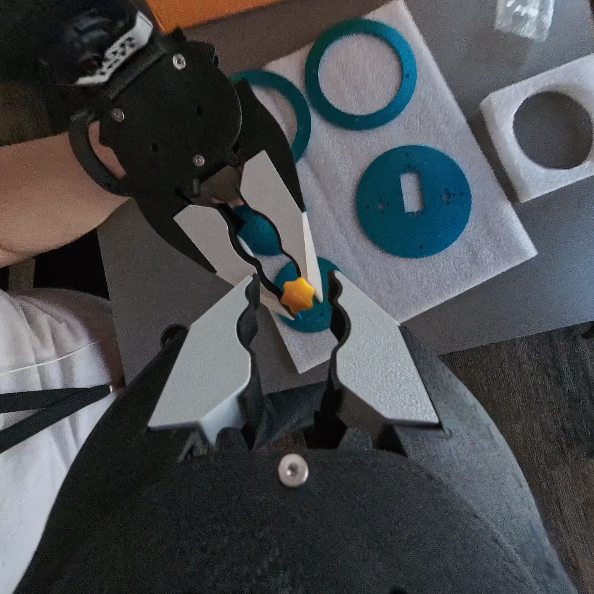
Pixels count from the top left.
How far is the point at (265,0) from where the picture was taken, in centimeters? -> 27.0 cm from the camera.
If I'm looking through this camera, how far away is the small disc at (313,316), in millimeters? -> Depth: 261 mm.
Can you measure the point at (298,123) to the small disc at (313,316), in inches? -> Best guess: 8.1 in.
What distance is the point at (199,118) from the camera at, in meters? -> Roughly 0.130 m from the viewpoint.
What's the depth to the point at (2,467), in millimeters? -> Close to 186 mm.
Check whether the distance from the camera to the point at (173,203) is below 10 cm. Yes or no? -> No.
